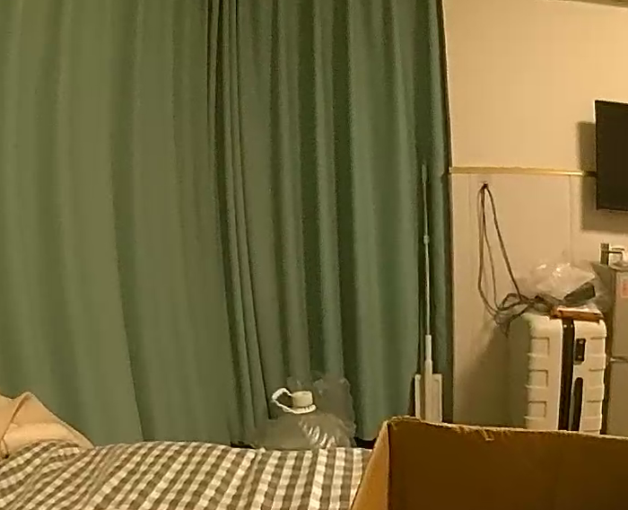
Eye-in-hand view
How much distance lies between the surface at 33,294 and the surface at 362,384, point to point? Around 142 cm.
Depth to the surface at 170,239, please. Around 187 cm.
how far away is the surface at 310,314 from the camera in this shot That's 230 cm.
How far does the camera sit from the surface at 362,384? The camera is 222 cm from the surface at 362,384.
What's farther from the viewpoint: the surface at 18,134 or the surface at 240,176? Farther: the surface at 240,176
